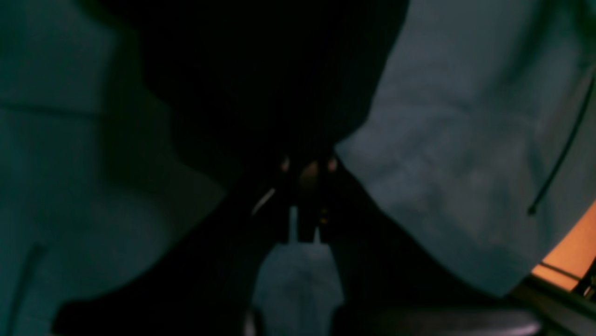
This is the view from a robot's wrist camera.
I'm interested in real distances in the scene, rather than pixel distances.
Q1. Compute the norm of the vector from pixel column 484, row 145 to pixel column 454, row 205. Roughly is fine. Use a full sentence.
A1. As the crow flies, pixel column 484, row 145 to pixel column 454, row 205 is 5 centimetres.

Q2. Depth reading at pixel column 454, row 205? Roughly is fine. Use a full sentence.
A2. The range from the camera to pixel column 454, row 205 is 20 centimetres.

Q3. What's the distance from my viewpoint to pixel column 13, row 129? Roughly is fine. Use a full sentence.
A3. Pixel column 13, row 129 has a depth from the camera of 14 centimetres.

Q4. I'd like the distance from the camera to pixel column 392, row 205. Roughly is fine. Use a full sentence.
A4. Pixel column 392, row 205 is at a depth of 19 centimetres.

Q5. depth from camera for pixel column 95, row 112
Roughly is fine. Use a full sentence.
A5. The depth of pixel column 95, row 112 is 15 centimetres.

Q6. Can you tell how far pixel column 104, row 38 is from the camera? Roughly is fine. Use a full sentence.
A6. From where the picture was taken, pixel column 104, row 38 is about 14 centimetres away.

